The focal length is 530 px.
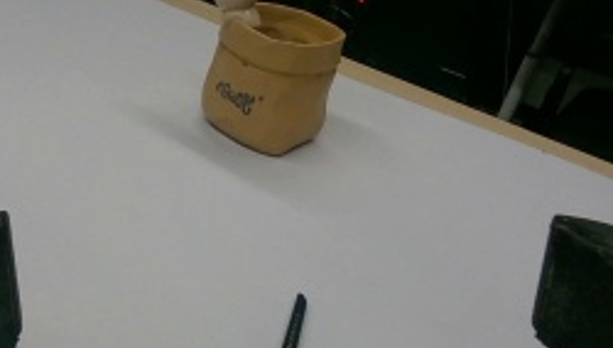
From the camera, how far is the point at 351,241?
0.958 feet

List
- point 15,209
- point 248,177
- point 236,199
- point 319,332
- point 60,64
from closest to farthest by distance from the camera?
point 319,332
point 15,209
point 236,199
point 248,177
point 60,64

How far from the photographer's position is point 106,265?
236mm

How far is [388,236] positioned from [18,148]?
8.74 inches

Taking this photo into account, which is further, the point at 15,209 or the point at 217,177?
the point at 217,177

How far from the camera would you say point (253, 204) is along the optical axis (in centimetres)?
30.2

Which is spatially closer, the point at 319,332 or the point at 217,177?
the point at 319,332

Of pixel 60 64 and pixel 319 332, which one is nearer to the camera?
pixel 319 332

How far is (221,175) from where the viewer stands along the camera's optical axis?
0.32m

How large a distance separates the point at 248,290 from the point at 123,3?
42.9cm

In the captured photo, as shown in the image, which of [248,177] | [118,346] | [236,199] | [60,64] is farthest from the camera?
[60,64]

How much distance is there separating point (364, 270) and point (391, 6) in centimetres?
200.9

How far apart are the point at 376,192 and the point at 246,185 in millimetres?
81

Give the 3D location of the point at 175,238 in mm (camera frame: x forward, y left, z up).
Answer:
(262, 66, -33)

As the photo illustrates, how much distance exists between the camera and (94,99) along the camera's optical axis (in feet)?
1.21

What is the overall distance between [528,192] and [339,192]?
0.439ft

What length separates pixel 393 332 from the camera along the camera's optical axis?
24.2cm

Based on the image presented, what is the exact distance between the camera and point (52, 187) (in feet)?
0.90

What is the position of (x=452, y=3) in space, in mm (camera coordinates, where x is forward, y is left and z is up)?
(2035, -513, 610)

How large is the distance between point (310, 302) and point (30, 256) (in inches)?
5.17

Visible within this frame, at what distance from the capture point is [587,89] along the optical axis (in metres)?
1.33

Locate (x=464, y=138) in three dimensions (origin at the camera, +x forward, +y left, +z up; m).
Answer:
(0.429, -0.118, 0.026)

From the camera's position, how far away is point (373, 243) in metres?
0.29
